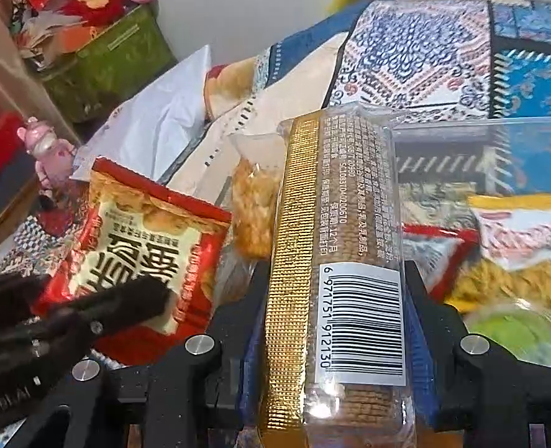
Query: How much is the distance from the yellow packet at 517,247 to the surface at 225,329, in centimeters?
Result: About 17.7 cm.
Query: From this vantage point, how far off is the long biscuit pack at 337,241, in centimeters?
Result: About 10.4 cm.
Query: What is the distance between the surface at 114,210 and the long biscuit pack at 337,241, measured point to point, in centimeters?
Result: About 12.1 cm.
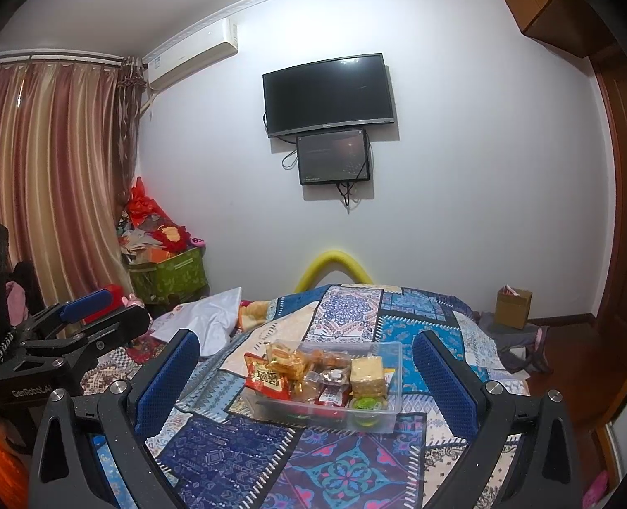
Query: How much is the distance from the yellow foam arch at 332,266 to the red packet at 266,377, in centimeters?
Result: About 119.9 cm.
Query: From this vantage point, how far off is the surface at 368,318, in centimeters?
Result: About 63.4 cm.
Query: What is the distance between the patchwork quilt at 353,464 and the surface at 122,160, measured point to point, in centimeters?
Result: About 238.2 cm.
